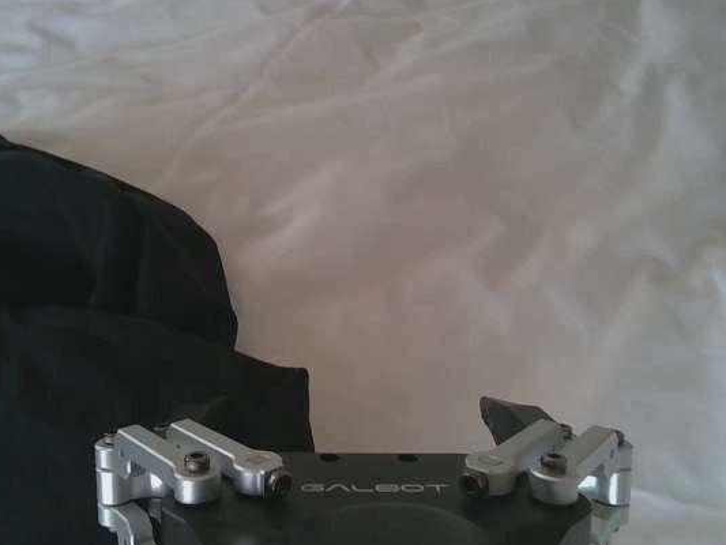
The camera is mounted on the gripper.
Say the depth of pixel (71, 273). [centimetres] 27.2 cm.
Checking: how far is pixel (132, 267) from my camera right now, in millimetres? 259 mm.
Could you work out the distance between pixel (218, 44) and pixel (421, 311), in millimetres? 355 mm.
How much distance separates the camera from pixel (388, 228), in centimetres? 37.5 cm.
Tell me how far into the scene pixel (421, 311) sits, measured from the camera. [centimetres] 33.1 cm.
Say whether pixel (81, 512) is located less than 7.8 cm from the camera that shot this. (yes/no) No.
